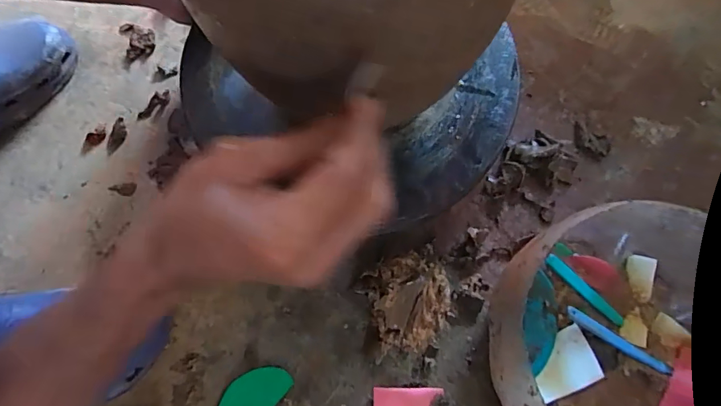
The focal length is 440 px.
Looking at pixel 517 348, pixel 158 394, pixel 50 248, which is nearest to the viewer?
pixel 517 348

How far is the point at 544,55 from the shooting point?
57.6 cm

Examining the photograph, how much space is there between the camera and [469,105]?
44.3cm

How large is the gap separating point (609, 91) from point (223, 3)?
512mm

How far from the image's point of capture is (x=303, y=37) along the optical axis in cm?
23.3

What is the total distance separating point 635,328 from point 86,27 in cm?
74.7

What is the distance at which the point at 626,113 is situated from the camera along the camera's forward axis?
0.550m

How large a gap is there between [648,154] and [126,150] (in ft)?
2.054

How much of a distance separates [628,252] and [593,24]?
313 mm

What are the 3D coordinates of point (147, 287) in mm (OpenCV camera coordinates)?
(-119, 47, 245)

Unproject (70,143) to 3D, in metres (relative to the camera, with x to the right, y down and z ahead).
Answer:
(-0.343, -0.070, 0.518)

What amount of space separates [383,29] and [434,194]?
214mm

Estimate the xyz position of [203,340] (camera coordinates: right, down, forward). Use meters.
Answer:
(-0.163, 0.142, 0.456)

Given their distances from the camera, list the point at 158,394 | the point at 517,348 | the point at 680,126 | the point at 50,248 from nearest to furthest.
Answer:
1. the point at 517,348
2. the point at 158,394
3. the point at 50,248
4. the point at 680,126

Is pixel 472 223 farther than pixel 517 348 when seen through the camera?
Yes

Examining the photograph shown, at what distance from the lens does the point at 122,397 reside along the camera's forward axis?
42.7cm

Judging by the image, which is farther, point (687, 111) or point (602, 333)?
point (687, 111)

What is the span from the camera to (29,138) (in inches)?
20.48

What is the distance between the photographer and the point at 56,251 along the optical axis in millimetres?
483

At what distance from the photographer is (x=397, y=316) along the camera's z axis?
1.448ft

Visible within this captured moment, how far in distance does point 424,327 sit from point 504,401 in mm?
108

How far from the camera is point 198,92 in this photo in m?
0.448

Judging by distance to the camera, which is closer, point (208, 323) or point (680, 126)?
point (208, 323)
